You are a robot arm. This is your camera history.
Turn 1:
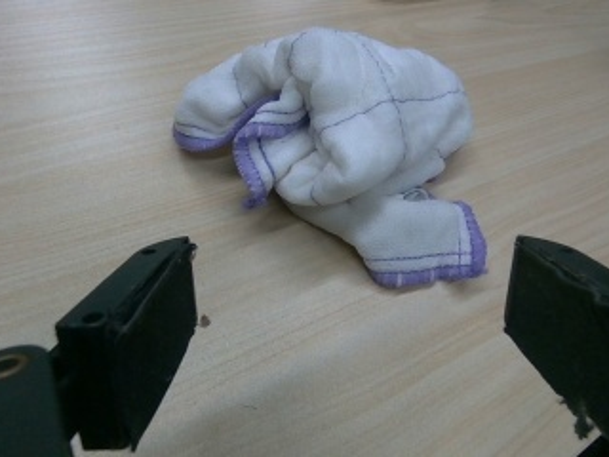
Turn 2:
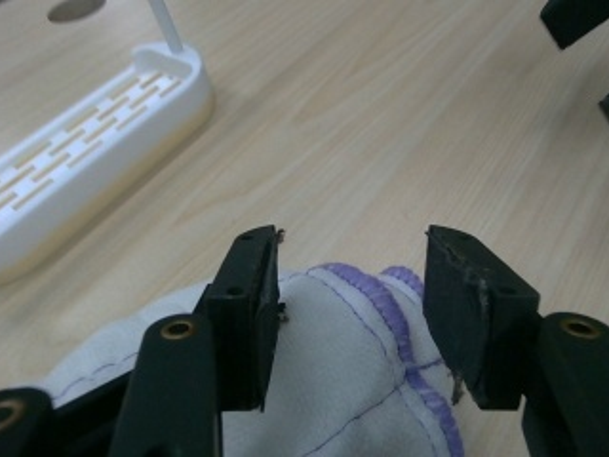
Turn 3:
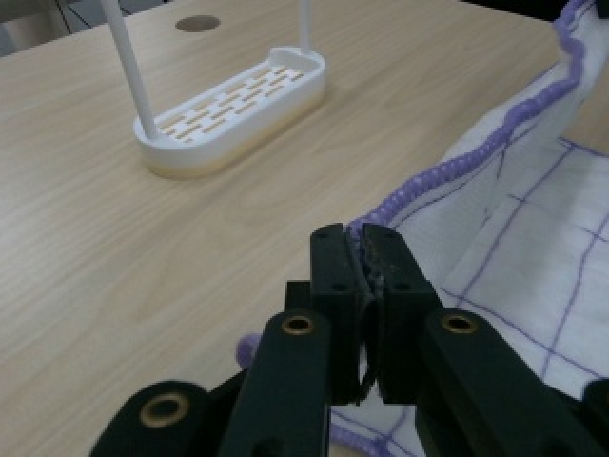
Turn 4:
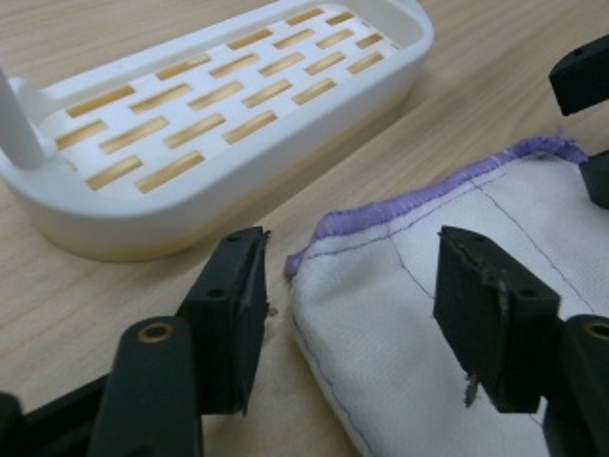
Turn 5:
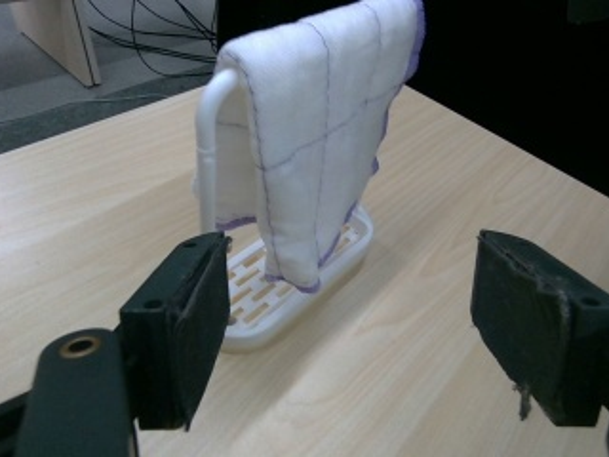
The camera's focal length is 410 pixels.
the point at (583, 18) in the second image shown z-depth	17.6 cm
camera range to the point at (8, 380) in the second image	16.3 cm
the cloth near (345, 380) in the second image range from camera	10.6 cm
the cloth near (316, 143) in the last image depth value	19.8 cm
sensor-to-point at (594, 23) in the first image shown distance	37.3 cm
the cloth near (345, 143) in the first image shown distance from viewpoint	15.2 cm
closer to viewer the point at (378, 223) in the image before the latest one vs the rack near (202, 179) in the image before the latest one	The rack near (202, 179) in the image before the latest one
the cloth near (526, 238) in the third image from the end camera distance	23.3 cm
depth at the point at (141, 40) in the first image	24.7 cm
